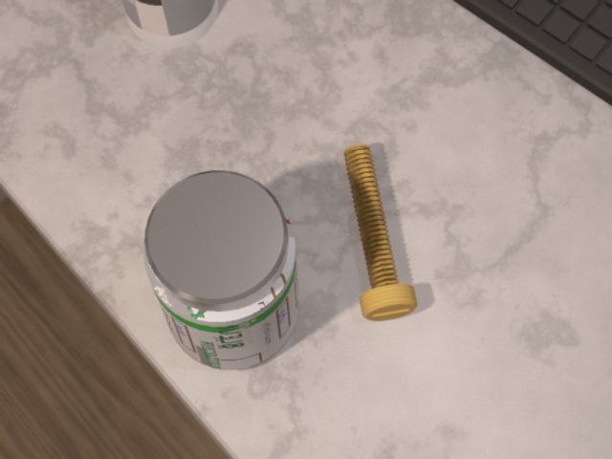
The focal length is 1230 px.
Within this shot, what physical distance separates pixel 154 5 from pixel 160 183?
101 mm

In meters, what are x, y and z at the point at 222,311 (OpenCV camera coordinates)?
(-0.039, 0.038, 0.576)

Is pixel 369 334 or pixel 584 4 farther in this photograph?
pixel 584 4

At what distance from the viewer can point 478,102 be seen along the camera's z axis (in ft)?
2.385

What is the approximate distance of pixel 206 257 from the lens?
1.876ft

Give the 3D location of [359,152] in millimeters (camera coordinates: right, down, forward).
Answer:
(30, -43, 693)

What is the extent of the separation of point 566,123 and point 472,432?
0.192 metres

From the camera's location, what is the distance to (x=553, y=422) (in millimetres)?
657

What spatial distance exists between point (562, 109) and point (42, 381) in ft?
3.305

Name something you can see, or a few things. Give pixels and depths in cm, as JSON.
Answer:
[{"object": "bolt", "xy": [376, 242], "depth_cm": 67.2}]

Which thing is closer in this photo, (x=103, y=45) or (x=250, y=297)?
(x=250, y=297)

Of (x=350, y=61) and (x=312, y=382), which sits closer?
(x=312, y=382)

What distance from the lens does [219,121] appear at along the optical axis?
2.379 ft

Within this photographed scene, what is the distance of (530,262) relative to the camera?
0.690 metres

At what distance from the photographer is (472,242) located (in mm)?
695

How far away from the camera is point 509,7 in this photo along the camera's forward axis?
2.401 ft

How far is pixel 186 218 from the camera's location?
579 millimetres

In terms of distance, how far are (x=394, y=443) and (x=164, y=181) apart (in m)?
0.199
